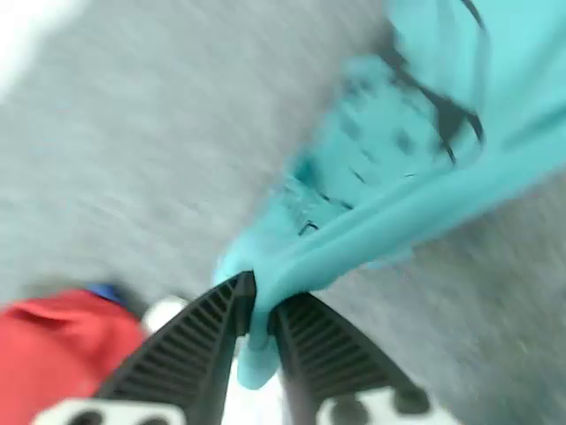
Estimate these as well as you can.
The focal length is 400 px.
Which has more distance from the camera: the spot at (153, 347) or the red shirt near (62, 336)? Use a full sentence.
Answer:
When the red shirt near (62, 336) and the spot at (153, 347) are compared by camera distance, the farther is the red shirt near (62, 336).
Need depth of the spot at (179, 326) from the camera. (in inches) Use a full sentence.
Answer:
Relative to the camera, the spot at (179, 326) sits at a depth of 4.0 inches.
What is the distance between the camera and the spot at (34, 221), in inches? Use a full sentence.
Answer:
The camera is separated from the spot at (34, 221) by 15.2 inches.
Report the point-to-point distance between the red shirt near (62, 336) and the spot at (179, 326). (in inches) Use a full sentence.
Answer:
The actual distance between the red shirt near (62, 336) and the spot at (179, 326) is close to 9.7 inches.
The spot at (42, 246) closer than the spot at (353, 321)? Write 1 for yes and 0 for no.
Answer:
0
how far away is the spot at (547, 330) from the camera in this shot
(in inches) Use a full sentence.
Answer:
The depth of the spot at (547, 330) is 9.9 inches.
